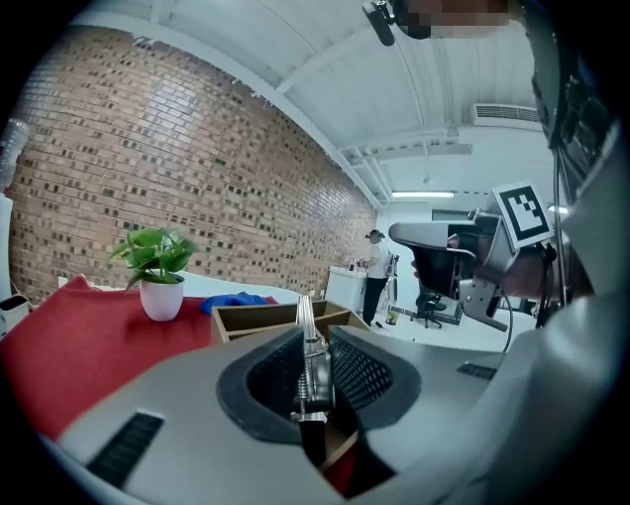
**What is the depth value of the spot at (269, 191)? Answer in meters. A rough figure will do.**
1.51 meters

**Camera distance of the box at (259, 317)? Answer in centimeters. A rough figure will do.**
19 centimeters

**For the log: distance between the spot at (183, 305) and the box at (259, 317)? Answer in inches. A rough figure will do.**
11 inches

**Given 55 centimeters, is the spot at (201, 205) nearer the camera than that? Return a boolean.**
False

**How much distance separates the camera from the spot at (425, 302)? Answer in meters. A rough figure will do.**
2.84 meters

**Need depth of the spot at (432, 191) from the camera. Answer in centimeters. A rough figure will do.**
257 centimeters

